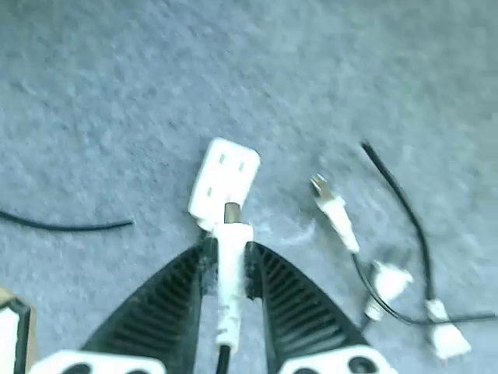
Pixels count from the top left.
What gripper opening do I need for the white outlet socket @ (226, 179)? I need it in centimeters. Best guess: 3.2 cm.
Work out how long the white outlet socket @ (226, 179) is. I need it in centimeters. It's 5.0 cm long.
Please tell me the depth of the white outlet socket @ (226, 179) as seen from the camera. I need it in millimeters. The depth is 210 mm.
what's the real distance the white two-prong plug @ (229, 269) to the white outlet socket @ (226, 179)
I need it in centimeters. I'd say 9.1 cm.
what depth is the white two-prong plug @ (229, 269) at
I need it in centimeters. Looks like 12.5 cm.
